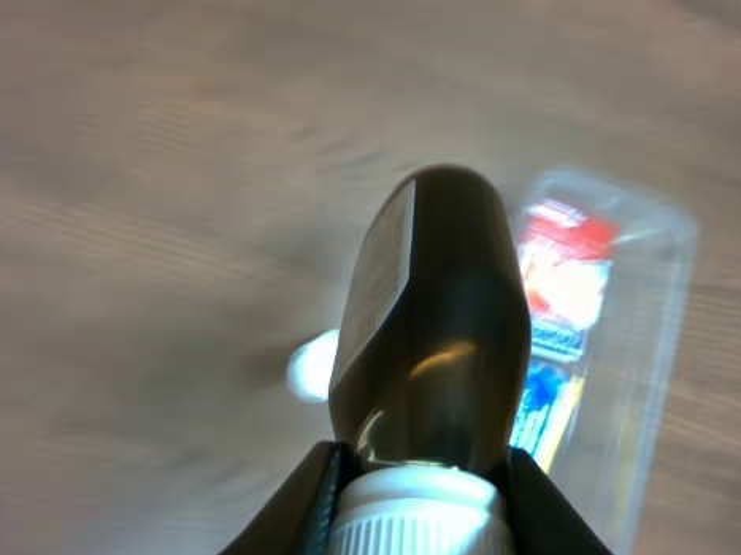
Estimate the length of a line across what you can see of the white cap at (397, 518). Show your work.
Actual size ≈ 2.5 cm
Opposite edges: (335, 518), (503, 518)
Apparent size = 503 - 335 = 168 px
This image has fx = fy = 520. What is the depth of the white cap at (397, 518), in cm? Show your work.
Depth = focal length · actual size / apparent size = 520 · 2.5 / 168 = 7.7 cm
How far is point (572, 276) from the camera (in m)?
0.442
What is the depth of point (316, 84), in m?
0.437
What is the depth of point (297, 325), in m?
0.422
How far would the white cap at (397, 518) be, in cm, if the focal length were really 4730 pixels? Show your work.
Depth = focal length · actual size / apparent size = 4730 · 2.5 / 168 = 70.4 cm
